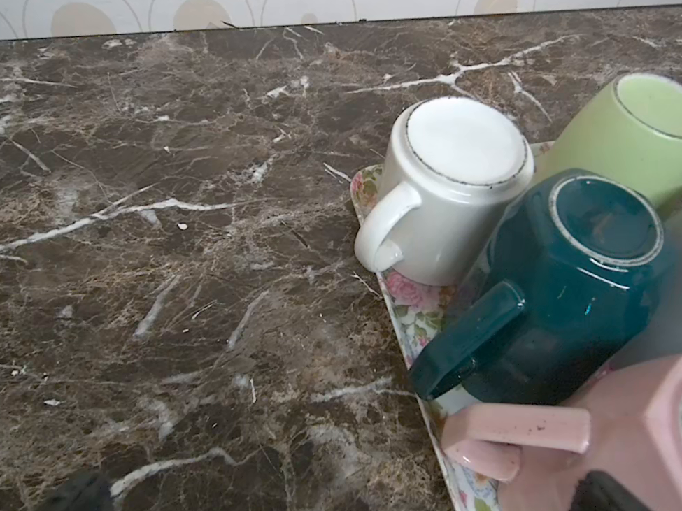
Query: Relative to the dark teal mug seen at 558,292, which way, left or right in the camera view, is the gripper's sideways misalignment?
Result: left
Query: To crop away whatever lies beyond the white mug seen at 460,155, on the side opposite the green mug seen at 637,138, which edge of the image would you trim, right or left?
Result: left
Query: If a cursor that belongs on the green mug seen at 637,138 sat on the white mug seen at 460,155 instead, which way would it be off, left or right?
Result: left
Query: If the photo is cropped starting at the upper edge, would the white mug seen at 460,155 be removed before the dark teal mug seen at 558,292?
Result: yes
Query: From the camera's perspective, if the gripper moves sideways to knock the dark teal mug seen at 558,292 aside, is the gripper side farthest from the dark teal mug seen at 558,292 its right or left?
Result: left
